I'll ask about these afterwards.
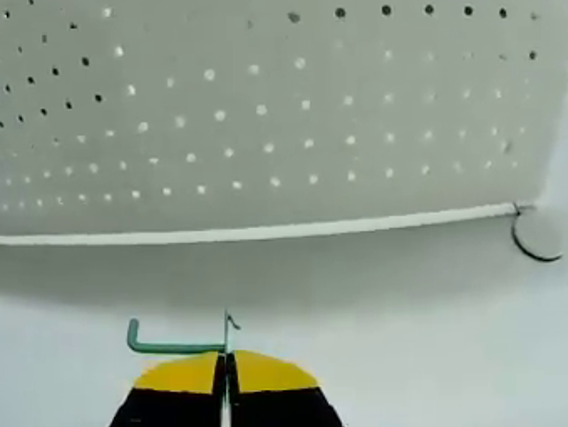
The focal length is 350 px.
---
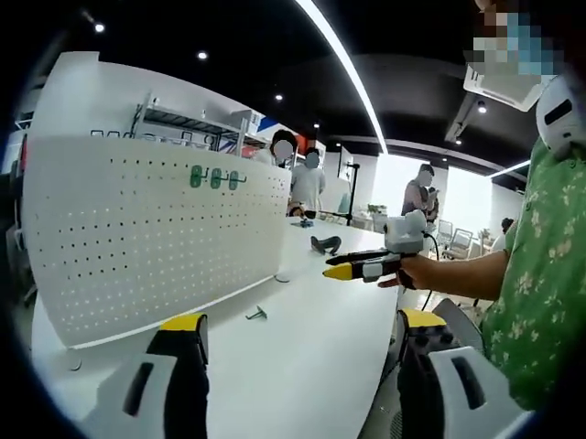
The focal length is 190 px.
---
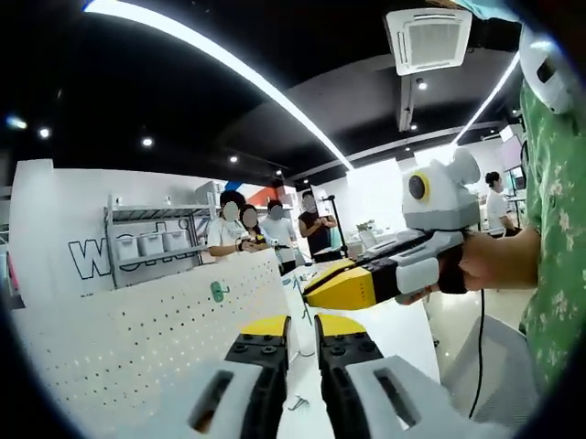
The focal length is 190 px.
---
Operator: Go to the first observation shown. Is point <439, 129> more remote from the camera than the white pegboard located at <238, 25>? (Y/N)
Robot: Y.
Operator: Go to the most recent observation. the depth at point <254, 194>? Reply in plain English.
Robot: 179.7 inches, roughly.
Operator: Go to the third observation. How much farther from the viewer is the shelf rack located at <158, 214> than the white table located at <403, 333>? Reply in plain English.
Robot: Depth difference is 62.9 inches.
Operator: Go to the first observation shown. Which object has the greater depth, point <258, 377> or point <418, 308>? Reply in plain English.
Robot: Point <418, 308>, I'd say.
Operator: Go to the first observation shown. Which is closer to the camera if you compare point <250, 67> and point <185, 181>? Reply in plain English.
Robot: Point <250, 67> sits closer.
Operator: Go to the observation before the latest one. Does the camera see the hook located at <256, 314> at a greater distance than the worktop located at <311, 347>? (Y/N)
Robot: Y.
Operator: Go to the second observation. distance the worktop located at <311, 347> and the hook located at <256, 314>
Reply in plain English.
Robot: About 6.4 inches apart.
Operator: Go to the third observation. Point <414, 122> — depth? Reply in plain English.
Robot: It's about 141.1 inches away.
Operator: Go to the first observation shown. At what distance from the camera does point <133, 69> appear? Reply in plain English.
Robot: Close to 7.3 inches.
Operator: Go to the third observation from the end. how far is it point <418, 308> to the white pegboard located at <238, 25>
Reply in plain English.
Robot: About 7.6 inches apart.
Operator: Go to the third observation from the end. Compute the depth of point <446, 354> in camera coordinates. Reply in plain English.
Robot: That's 6.9 inches.
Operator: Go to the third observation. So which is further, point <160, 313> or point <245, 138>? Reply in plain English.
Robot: Point <245, 138> is the farther one.
